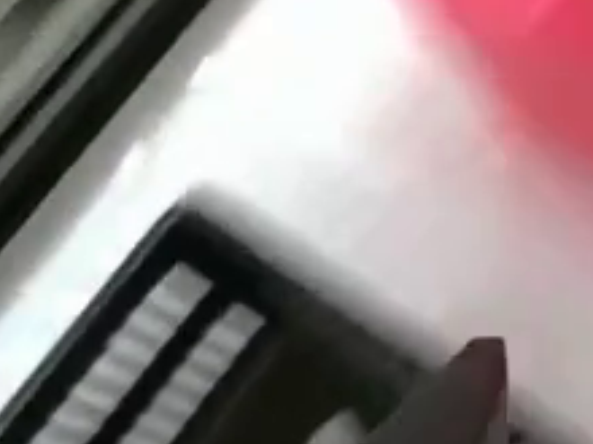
Report the depth value at the black bin @ (x=138, y=437). ~234 mm.
If you measured from the camera, would pixel (x=168, y=267) or pixel (x=30, y=289) be closer? Pixel (x=168, y=267).
Can you tell how far pixel (x=421, y=95) is from the camera? ~265 mm.
